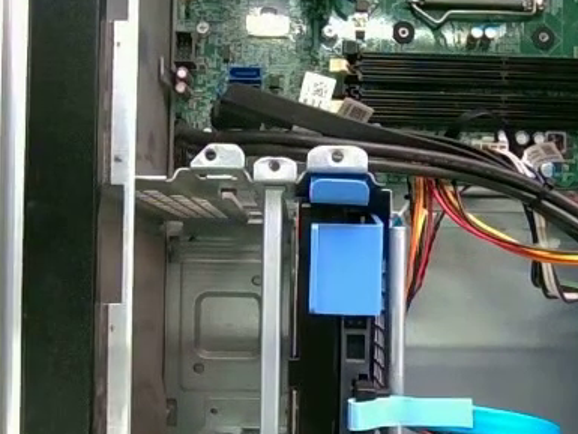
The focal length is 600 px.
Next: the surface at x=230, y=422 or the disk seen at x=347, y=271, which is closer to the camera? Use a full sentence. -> From the camera's viewpoint, the closer of the surface at x=230, y=422 and the disk seen at x=347, y=271 is the disk seen at x=347, y=271.
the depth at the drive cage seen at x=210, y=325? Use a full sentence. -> The depth of the drive cage seen at x=210, y=325 is 31.9 centimetres.
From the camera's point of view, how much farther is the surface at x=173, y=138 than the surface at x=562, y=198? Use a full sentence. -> Along the depth axis, the surface at x=173, y=138 lies beyond the surface at x=562, y=198 by 6.1 centimetres.
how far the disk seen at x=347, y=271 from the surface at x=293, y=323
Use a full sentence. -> Between the disk seen at x=347, y=271 and the surface at x=293, y=323, the distance is 2.3 centimetres.
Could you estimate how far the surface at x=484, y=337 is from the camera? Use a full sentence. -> The camera sees the surface at x=484, y=337 at a depth of 32.1 centimetres.
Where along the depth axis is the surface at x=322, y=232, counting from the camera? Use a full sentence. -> The range from the camera to the surface at x=322, y=232 is 17.0 centimetres.
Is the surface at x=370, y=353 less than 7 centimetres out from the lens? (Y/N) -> N
